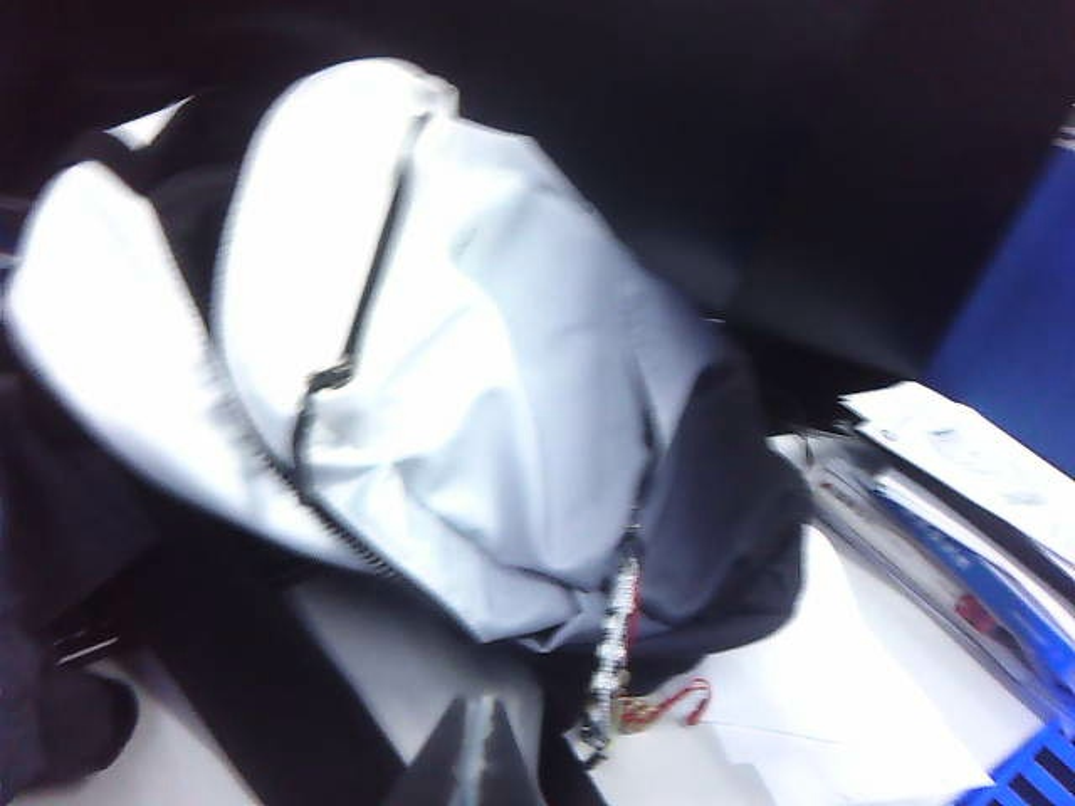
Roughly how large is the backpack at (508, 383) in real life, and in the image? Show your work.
Actual span ≈ 45.9 cm
Opposite edges: (63, 171), (800, 522)
Span in pixels = sqrt((800 - 63)^2 + (522 - 171)^2) = 816 px
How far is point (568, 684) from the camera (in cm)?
44.0
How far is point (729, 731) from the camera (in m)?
0.486
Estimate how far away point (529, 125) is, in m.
0.558
